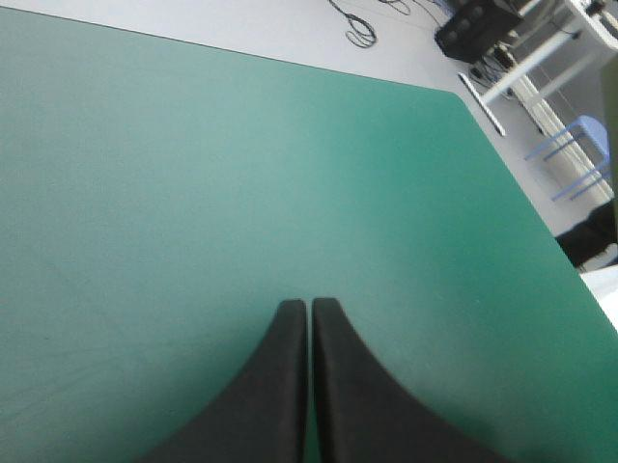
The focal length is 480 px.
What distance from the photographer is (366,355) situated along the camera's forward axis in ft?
0.290

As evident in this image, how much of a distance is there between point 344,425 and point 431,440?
1.2 centimetres

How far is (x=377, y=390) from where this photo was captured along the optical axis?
0.250 ft

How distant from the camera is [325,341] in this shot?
0.093 metres

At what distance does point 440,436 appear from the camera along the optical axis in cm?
6.3

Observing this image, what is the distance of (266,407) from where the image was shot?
0.236ft

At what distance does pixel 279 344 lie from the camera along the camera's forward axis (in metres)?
0.092

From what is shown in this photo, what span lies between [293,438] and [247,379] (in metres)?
0.016

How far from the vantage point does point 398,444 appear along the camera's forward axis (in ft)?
0.200

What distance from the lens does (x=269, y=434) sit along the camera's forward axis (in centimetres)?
6.4

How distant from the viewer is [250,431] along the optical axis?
0.214 feet

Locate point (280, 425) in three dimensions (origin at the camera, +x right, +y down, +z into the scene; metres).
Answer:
(-0.003, 0.030, 0.067)

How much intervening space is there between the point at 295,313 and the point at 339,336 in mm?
14

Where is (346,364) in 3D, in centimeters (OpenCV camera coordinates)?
(0.7, 2.8, 8.5)

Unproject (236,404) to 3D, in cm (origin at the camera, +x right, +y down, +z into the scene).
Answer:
(-1.1, 3.0, 7.3)
